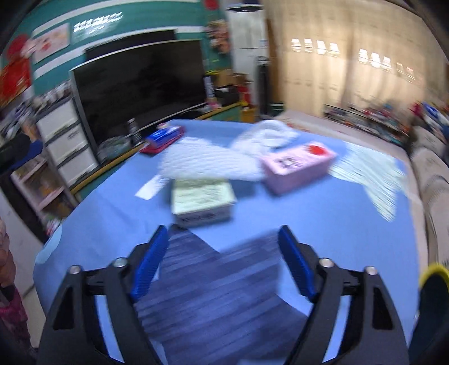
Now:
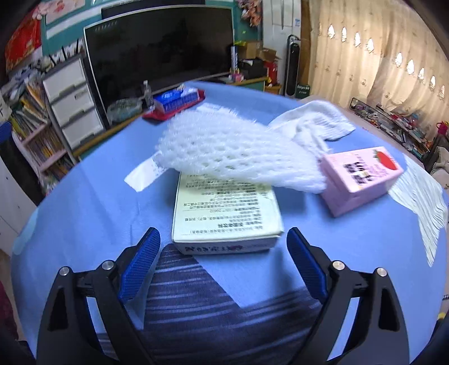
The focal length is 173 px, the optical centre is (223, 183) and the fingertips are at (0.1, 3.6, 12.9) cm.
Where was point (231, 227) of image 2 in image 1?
[205, 203]
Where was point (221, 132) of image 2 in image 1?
[195, 155]
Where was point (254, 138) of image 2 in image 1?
[214, 155]
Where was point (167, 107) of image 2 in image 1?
[158, 142]
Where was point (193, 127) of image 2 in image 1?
[178, 154]
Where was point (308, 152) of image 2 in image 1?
[253, 157]
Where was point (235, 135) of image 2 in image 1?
[203, 155]
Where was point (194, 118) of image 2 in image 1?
[179, 149]
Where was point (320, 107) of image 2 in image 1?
[270, 126]
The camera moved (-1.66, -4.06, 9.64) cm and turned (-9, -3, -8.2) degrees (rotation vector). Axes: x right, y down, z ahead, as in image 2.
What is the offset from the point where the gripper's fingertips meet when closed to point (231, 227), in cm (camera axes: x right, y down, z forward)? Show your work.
Match in image 1: (205, 203)
Lens distortion: small
Without the rotation = (205, 203) rotated by (9, 3, 8.2) degrees = (213, 174)
Disparity in y = 174 − 227 = -53 px
Pixels from centre = 174 − 183 = -9 px
Depth = (focal length × move down − pixels from centre × move ahead) / disparity = (173 × (-4.06) − (-9) × 9.64) / (-53) = (-702.38 − (-86.76)) / (-53) = -615.62 / (-53) = 11.6 cm
Right of the camera = (x − centre x) × depth / focal length = (231 − 223) × 11.6 / 173 = 0.5 cm
Down from the camera = (y − centre y) × depth / focal length = (227 − 183) × 11.6 / 173 = 3.0 cm
From the fingertips = (right, down, depth) − fingertips = (0.5, 3.0, 11.6) − (0.1, 3.6, 12.9) = (0.4, -0.6, -1.3) cm
Would closing now pinch that exact spot? yes
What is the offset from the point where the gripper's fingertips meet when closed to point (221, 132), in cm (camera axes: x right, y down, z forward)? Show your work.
Match in image 1: (195, 155)
Lens distortion: small
Without the rotation = (195, 155) rotated by (9, 3, 8.2) degrees = (210, 123)
Disparity in x = 210 − 221 = -11 px
Pixels from centre = 210 − 223 = -13 px
Depth = (focal length × move right − pixels from centre × move ahead) / disparity = (173 × (-1.66) − (-13) × 9.64) / (-11) = (-287.18 − (-125.32)) / (-11) = -161.86 / (-11) = 14.7 cm
Right of the camera ≈ -0.1 cm
Down from the camera ≈ -4.5 cm
From the fingertips = (right, down, depth) − fingertips = (-0.1, -4.5, 14.7) − (0.1, 3.6, 12.9) = (-0.2, -8.1, 1.8) cm
Would closing now pinch that exact spot? no
